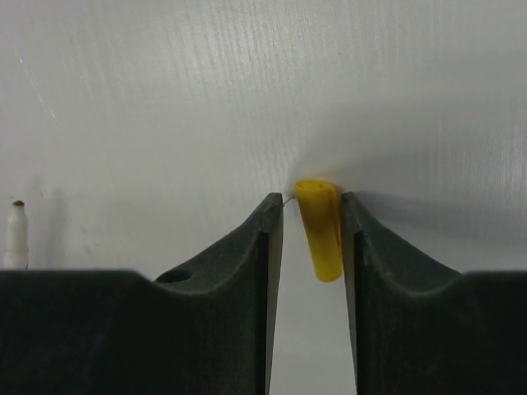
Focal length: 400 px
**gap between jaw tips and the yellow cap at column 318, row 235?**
1.3 cm

